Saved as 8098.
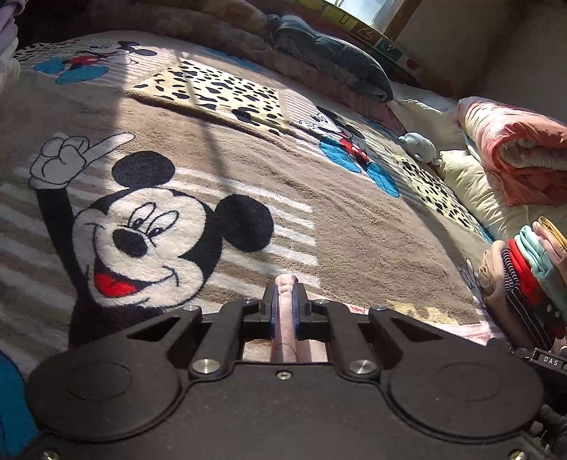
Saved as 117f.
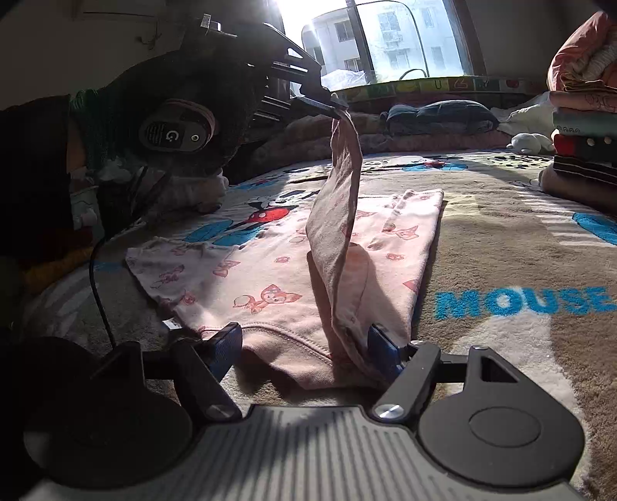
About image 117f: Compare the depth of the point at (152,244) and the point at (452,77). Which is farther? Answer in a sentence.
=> The point at (452,77) lies farther out.
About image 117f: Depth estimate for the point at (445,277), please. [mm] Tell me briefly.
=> Approximately 206 mm.
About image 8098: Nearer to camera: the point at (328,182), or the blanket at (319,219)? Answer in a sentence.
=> The blanket at (319,219) sits closer.
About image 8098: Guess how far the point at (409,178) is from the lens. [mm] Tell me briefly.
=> 580 mm from the camera.
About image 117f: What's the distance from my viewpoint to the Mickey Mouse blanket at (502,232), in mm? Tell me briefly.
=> Around 255 mm.
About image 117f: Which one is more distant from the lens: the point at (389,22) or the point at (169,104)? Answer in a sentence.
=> The point at (389,22) is farther.
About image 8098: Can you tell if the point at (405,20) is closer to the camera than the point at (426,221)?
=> no
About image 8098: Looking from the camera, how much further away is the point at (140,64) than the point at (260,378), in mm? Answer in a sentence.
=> That's about 352 mm.
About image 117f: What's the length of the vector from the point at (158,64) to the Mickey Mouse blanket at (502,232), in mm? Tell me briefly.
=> Roughly 350 mm.
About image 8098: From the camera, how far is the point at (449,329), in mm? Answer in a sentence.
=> That's 256 mm.
